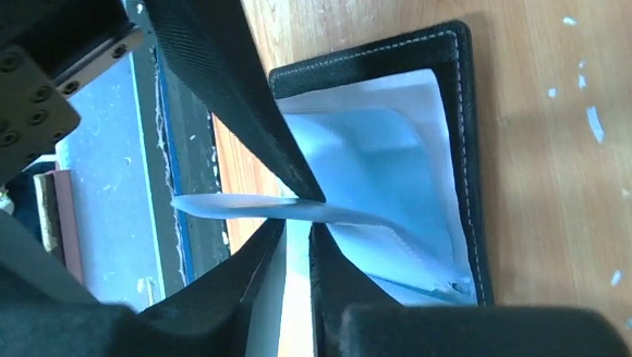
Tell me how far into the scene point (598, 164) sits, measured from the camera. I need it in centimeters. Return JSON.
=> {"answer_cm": 11.5}
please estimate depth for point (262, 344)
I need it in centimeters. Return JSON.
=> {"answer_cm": 9.6}
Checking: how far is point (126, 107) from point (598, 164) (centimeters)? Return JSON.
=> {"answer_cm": 37.8}
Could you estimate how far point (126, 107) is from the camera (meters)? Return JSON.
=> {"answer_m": 0.406}
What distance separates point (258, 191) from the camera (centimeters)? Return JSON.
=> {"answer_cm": 24.8}
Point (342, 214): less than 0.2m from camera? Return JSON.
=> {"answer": true}
